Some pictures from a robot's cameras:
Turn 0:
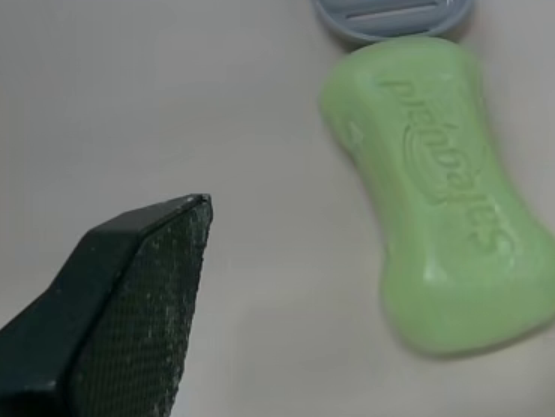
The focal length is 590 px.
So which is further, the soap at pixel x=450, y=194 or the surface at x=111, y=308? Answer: The soap at pixel x=450, y=194
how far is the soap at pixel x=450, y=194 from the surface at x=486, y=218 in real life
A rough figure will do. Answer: Roughly 1cm
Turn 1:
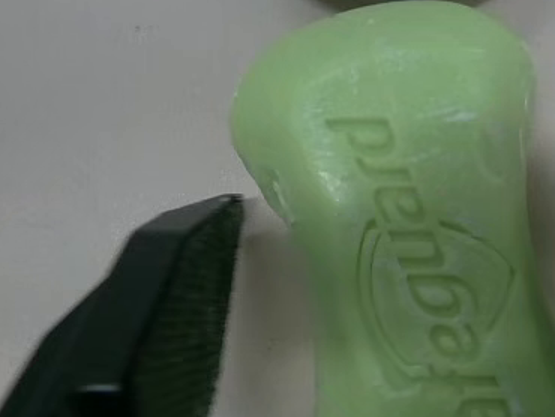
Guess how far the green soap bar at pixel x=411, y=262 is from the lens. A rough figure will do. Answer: Roughly 8cm
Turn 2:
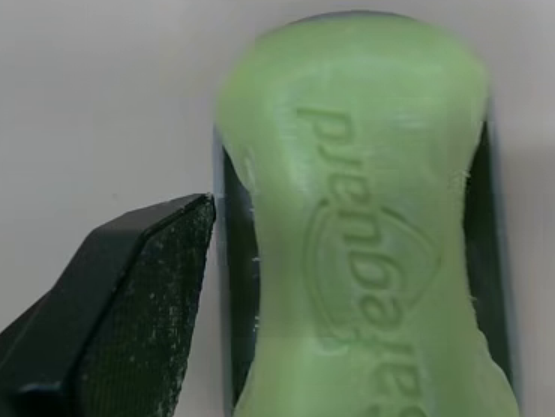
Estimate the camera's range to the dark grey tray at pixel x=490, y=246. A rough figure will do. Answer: Roughly 11cm
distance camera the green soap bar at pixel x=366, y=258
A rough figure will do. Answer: Roughly 9cm
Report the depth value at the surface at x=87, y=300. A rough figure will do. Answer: Roughly 7cm
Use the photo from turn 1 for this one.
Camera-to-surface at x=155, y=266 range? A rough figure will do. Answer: Roughly 8cm
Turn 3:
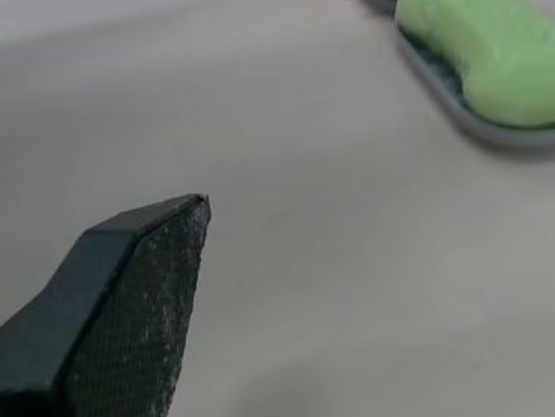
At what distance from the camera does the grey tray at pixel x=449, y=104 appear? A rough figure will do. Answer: Roughly 20cm
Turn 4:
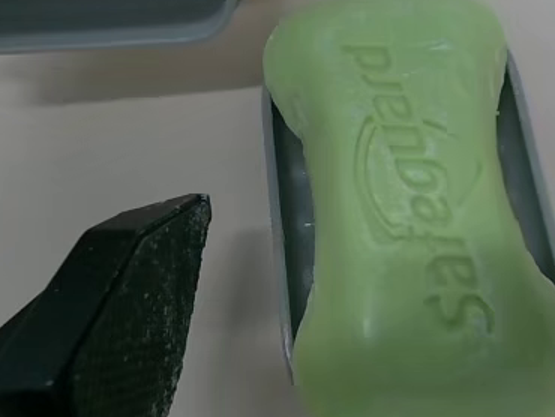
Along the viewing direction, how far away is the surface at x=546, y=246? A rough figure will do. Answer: Roughly 12cm
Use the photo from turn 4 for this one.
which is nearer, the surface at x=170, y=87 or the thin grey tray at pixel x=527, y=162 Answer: The thin grey tray at pixel x=527, y=162
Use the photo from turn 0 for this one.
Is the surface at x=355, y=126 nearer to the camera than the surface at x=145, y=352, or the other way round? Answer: The surface at x=145, y=352
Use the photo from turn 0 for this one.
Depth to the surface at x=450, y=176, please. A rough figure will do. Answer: Roughly 15cm
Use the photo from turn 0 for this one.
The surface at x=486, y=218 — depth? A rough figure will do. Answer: Roughly 14cm
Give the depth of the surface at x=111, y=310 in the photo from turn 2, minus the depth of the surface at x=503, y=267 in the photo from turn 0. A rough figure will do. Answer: -7cm
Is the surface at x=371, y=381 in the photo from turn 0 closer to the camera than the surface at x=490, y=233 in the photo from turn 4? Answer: Nope
